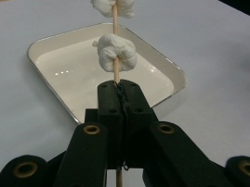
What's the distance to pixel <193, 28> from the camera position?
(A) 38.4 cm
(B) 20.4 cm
(A)
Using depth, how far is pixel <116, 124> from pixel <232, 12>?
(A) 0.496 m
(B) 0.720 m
(A)
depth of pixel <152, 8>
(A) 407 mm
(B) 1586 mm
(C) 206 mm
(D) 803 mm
(A)
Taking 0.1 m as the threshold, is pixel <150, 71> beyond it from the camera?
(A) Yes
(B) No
(A)
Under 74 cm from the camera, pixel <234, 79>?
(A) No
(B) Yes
(B)
